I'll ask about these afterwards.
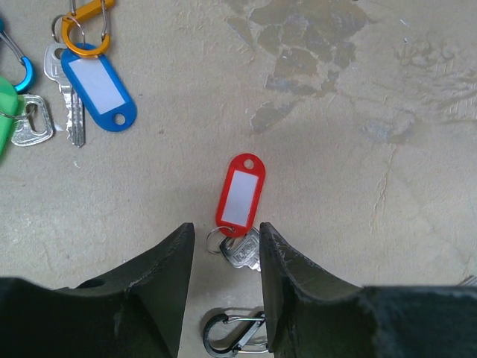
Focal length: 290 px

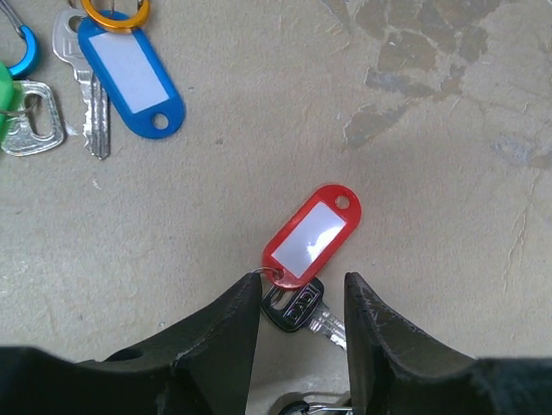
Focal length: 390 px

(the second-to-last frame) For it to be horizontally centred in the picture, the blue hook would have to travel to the right.
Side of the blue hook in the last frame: left.
